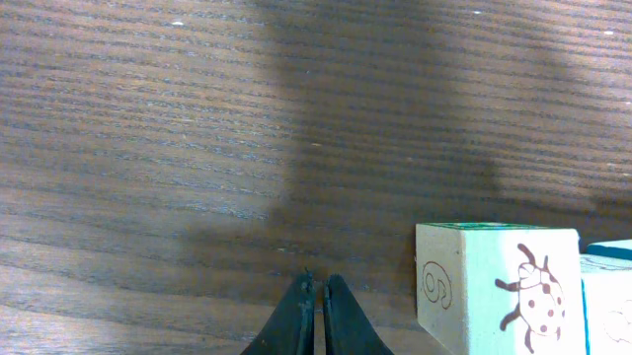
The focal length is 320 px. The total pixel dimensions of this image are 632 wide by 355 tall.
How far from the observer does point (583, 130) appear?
0.11 m

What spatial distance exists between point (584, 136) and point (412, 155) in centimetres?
6.3

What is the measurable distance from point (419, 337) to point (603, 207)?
7.8 centimetres

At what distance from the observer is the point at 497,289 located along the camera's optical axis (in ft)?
0.23

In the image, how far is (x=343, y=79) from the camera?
103mm

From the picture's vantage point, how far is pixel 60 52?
96 mm

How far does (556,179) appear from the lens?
10.8 centimetres

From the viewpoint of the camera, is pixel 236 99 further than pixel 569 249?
Yes

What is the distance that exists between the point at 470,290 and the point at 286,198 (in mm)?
55

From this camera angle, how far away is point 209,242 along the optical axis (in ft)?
0.31

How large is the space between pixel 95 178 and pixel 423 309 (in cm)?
10.4

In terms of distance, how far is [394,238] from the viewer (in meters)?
0.10

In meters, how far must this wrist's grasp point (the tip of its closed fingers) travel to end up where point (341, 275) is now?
0.009

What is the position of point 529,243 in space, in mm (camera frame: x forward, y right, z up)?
(73, 48, -15)

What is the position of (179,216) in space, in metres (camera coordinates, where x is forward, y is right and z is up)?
(0.095, -0.041, -0.011)

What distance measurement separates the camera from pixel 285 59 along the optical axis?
102mm

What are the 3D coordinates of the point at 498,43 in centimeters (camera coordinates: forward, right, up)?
(11.0, 6.2, 4.6)

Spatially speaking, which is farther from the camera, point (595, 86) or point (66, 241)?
point (595, 86)

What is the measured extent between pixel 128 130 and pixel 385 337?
100 millimetres

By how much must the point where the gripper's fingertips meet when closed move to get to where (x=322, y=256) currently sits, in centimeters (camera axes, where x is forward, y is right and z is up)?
(0.3, 0.2, 1.0)

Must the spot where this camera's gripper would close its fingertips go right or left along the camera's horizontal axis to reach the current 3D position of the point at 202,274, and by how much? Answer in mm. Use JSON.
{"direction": "left", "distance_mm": 33}

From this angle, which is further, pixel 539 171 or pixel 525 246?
pixel 539 171

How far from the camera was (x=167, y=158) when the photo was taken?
0.10 meters

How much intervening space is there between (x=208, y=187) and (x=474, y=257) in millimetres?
74
